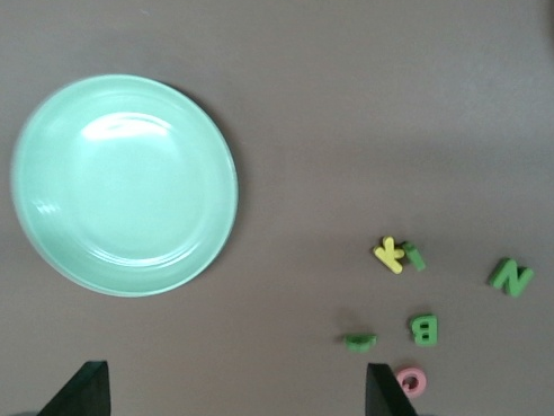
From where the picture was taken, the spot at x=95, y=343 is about 441 mm away.
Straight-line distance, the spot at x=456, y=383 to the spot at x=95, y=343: 382 mm.
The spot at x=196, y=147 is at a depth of 394 mm.
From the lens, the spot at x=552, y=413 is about 468 mm away.
